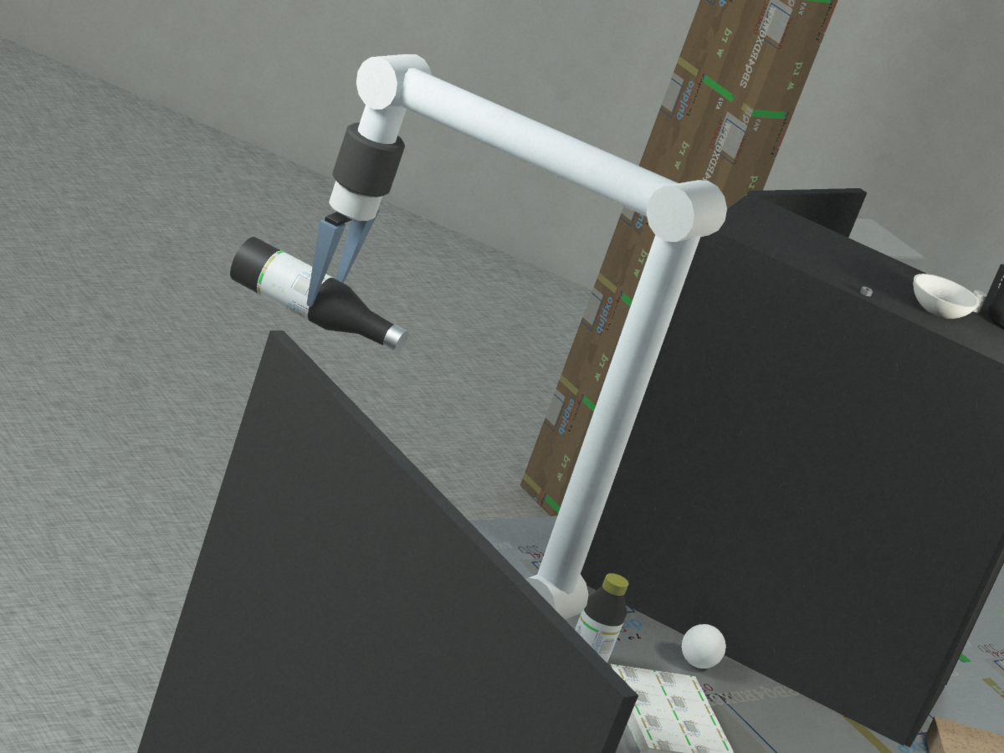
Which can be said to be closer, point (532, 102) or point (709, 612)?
point (709, 612)

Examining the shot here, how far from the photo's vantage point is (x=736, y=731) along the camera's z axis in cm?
313.1

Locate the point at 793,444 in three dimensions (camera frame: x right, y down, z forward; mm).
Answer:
(369, 86, 3176)

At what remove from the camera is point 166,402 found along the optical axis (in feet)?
16.560

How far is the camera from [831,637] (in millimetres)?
3230

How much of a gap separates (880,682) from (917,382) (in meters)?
0.407

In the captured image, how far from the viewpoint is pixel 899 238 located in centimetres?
605.2

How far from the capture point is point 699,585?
328.1 cm

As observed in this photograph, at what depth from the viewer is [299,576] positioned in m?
2.994

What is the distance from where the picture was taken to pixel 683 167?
4818mm

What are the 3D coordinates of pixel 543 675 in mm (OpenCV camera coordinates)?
(44, 314, 2637)

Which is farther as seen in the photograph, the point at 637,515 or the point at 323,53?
the point at 323,53

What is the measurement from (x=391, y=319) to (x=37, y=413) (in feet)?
3.780

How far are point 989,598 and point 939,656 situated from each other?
0.554 metres

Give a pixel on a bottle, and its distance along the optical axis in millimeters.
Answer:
(293, 292), 3033 millimeters

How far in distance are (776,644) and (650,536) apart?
21.5 centimetres

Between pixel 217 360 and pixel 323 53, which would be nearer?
pixel 217 360

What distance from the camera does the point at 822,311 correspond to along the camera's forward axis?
3111 millimetres
